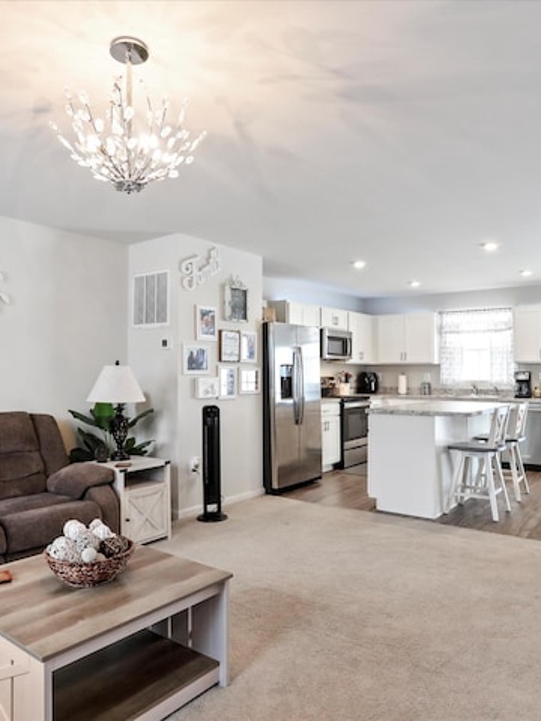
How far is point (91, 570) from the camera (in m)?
2.074
